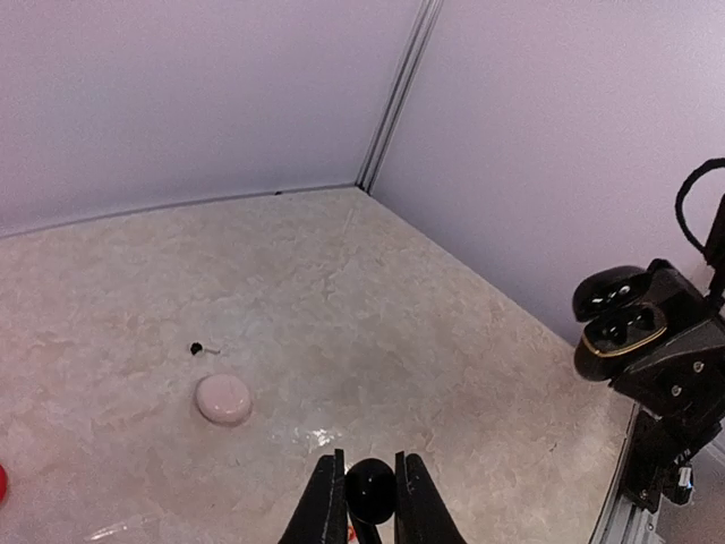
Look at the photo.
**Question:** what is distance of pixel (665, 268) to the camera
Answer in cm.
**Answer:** About 21.4 cm.

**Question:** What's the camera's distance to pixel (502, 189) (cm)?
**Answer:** About 72.9 cm.

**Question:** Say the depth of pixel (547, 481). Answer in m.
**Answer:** About 0.369 m.

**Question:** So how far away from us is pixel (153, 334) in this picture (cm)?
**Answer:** About 36.9 cm.

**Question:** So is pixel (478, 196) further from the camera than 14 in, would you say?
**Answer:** Yes.

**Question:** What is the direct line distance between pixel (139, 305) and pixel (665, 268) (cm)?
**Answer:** About 48.2 cm.

